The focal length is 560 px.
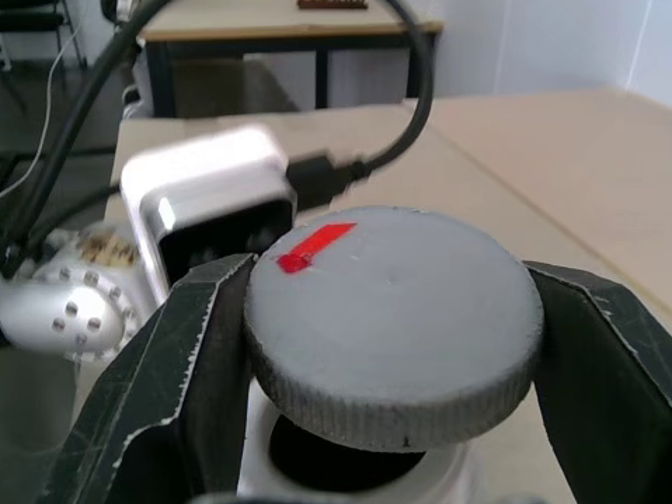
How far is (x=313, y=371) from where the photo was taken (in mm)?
80

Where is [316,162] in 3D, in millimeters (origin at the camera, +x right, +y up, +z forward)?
(-7, 30, 181)

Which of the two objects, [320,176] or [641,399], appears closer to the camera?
[641,399]

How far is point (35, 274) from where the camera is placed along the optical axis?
25.0 centimetres

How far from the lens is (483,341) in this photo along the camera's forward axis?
8.3 cm

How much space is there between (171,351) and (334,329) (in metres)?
0.026

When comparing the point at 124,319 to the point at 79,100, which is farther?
the point at 124,319

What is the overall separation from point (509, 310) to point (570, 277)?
0.011 metres

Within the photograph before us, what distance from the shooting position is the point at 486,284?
94mm

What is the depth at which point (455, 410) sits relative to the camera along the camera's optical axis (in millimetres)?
77

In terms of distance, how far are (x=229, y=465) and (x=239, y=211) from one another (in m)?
0.090

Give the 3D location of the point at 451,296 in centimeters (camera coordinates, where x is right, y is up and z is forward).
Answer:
(1.9, -0.7, 9.1)

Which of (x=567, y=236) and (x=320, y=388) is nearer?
(x=320, y=388)

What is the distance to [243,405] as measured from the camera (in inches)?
3.49

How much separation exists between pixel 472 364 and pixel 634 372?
0.070ft

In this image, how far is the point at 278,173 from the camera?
164mm

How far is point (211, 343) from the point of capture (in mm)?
73
